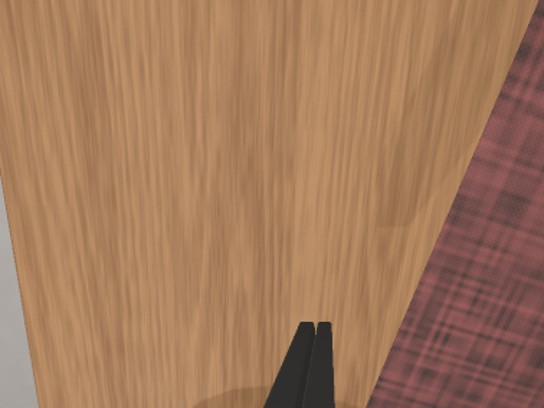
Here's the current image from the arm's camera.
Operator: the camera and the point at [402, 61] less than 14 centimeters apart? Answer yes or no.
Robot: Yes
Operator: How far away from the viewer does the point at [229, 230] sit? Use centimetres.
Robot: 11.8 centimeters
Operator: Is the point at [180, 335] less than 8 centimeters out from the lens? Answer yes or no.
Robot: No
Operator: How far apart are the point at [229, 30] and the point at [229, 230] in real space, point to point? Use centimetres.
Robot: 4.6 centimeters
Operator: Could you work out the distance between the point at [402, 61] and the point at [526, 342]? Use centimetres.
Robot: 8.1 centimeters
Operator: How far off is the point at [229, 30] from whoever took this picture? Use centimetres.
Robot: 10.3 centimeters
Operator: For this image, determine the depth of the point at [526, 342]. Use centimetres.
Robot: 11.2 centimeters
